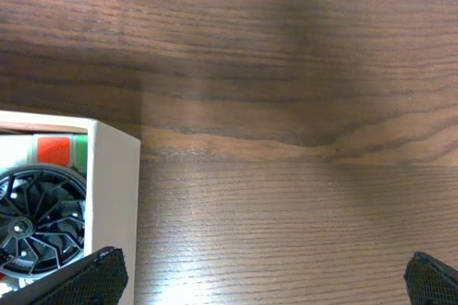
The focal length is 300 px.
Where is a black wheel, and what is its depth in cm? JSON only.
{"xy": [28, 215], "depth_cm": 13.1}
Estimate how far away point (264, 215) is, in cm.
23.8
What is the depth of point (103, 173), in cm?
13.2
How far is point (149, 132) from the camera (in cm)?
22.0
